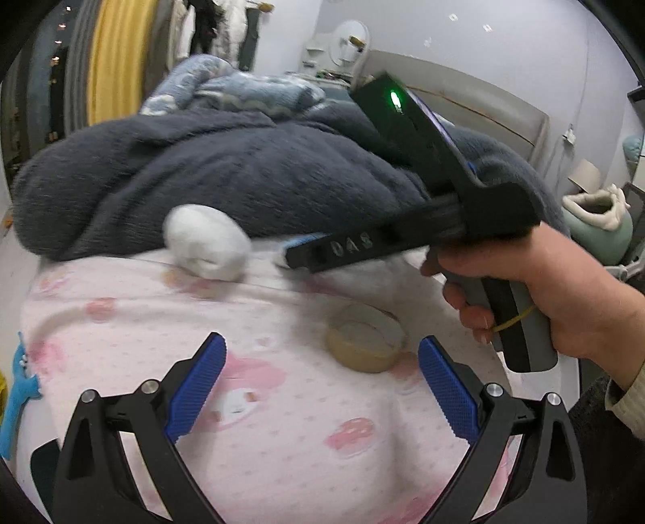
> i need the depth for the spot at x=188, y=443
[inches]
3.5 inches
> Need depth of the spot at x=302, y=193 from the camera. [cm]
22.2 centimeters
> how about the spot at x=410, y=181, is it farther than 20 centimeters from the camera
yes
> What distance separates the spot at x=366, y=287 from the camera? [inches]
7.9 inches
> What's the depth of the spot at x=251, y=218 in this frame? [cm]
21.0 centimeters
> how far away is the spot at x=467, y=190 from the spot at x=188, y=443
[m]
0.177 meters
